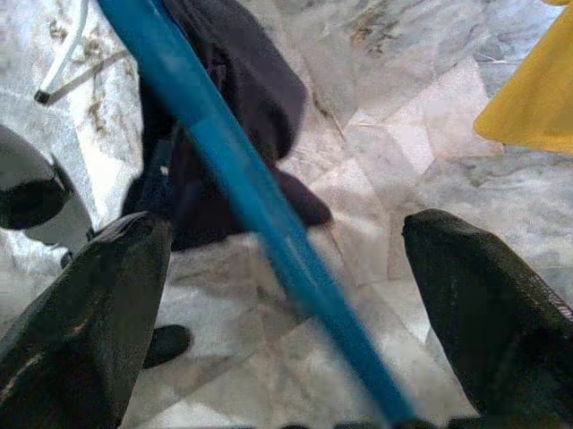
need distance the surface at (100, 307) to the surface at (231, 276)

~74.1 cm

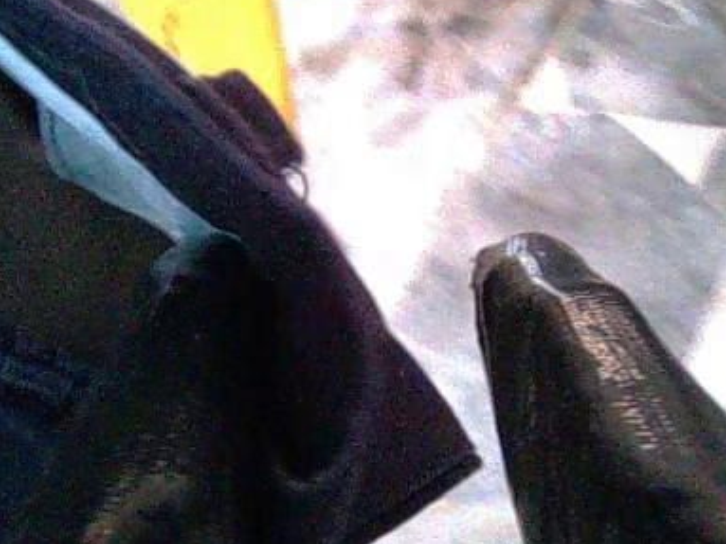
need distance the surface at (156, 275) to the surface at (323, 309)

~1.7 cm

